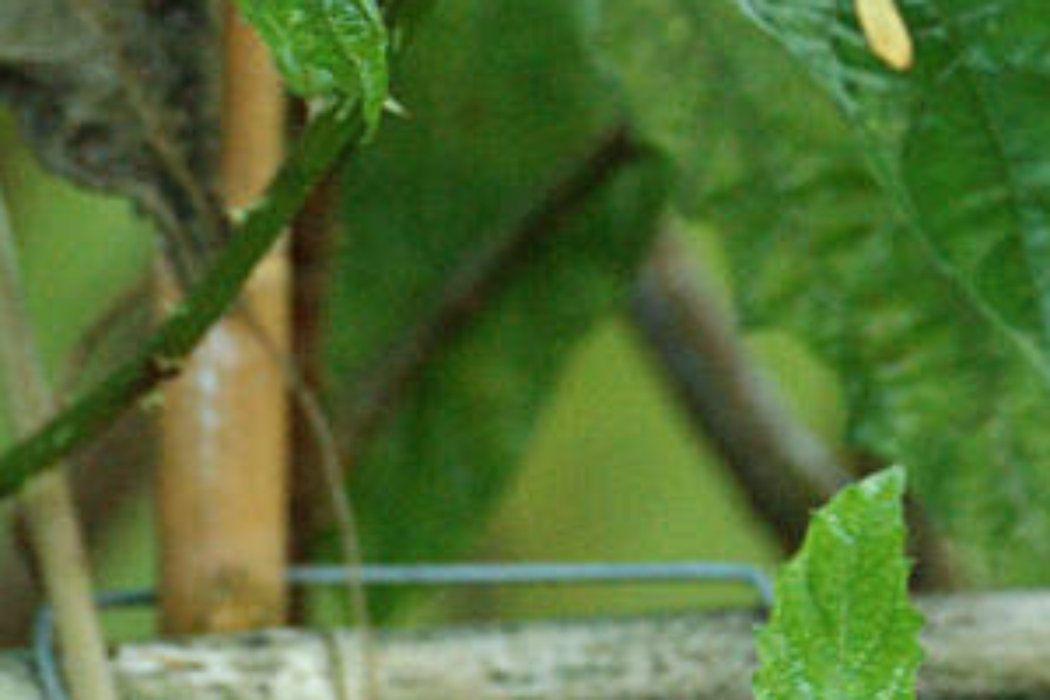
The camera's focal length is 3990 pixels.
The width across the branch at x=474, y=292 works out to 0.6 cm.
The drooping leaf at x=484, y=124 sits 55.6 cm from the camera.
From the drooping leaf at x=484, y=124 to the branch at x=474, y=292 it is 2.4 cm.
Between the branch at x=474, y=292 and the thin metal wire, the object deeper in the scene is the branch.
